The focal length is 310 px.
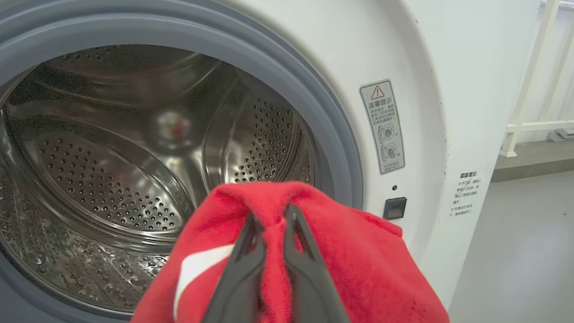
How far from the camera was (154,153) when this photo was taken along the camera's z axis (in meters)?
0.565

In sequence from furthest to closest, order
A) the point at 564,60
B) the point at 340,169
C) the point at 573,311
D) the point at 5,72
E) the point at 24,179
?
the point at 564,60 > the point at 573,311 > the point at 24,179 > the point at 340,169 > the point at 5,72

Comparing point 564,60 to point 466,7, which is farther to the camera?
point 564,60

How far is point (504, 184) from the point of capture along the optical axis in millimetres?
1470

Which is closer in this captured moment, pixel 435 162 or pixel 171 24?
pixel 171 24

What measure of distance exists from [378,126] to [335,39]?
3.10 inches

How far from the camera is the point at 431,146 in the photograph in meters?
0.266

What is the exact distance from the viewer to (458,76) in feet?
0.781

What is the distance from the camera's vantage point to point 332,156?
0.811ft

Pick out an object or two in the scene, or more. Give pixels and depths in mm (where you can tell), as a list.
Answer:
- red cloth [379, 298]
- bare steel drum [91, 180]: 550 mm

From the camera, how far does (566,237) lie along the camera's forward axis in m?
1.049

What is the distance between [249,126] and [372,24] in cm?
39.6

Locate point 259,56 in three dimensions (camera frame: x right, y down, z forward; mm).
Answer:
(-17, -67, 203)

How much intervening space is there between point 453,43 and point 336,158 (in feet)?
0.391

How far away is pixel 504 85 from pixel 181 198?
21.48 inches

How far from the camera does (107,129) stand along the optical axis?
1.738ft

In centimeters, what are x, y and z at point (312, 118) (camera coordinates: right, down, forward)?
(2.0, -3.1, 23.0)

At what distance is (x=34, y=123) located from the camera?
1.617 feet
